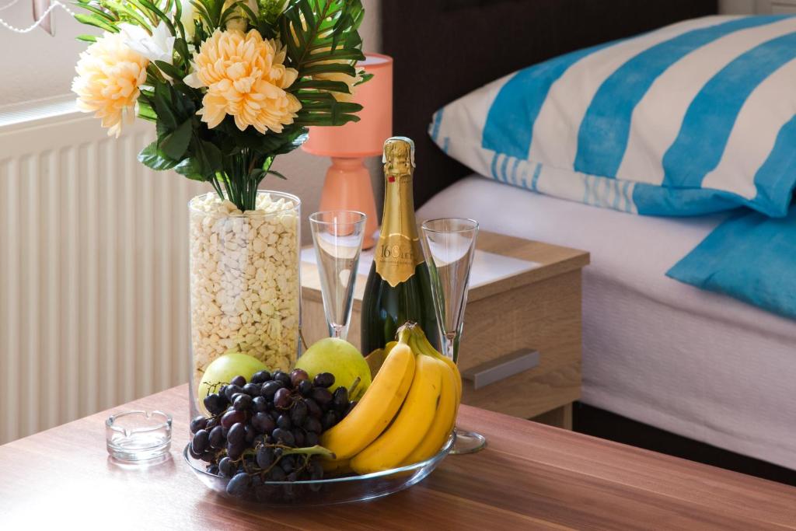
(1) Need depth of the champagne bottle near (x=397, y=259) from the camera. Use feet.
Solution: 6.2 ft
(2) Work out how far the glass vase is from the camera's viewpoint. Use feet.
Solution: 6.0 ft
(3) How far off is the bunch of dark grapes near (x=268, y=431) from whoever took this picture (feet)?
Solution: 5.6 ft
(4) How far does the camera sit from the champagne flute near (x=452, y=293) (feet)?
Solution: 6.0 ft
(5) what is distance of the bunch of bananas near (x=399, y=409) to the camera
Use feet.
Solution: 5.8 ft
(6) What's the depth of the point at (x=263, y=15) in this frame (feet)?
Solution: 5.9 ft
